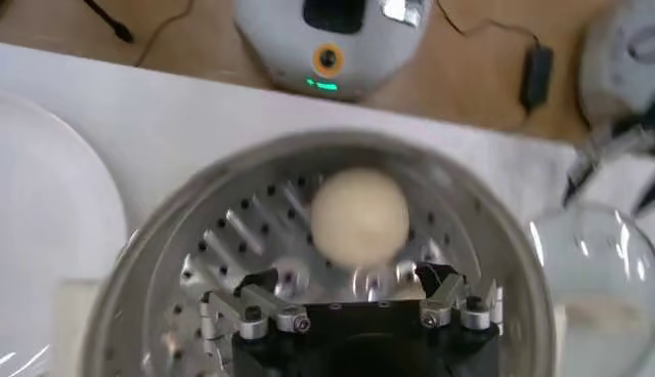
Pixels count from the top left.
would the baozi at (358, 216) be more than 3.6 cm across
Yes
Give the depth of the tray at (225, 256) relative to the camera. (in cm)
26.3 cm
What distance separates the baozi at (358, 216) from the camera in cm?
23.4 cm
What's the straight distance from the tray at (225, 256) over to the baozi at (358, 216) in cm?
11.0 cm
